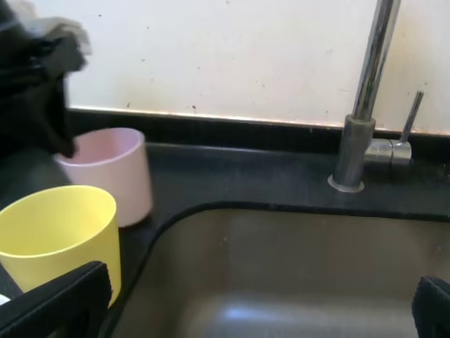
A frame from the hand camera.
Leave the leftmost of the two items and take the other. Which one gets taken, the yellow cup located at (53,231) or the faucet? The faucet.
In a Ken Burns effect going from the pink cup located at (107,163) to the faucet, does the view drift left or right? Right.
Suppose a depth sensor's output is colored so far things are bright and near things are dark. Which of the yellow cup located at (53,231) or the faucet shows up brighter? The faucet.
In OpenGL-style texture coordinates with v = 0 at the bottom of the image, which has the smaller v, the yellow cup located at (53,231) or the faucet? The yellow cup.
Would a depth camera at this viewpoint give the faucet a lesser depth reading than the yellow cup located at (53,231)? No.
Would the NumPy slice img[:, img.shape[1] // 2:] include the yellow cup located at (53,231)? No.
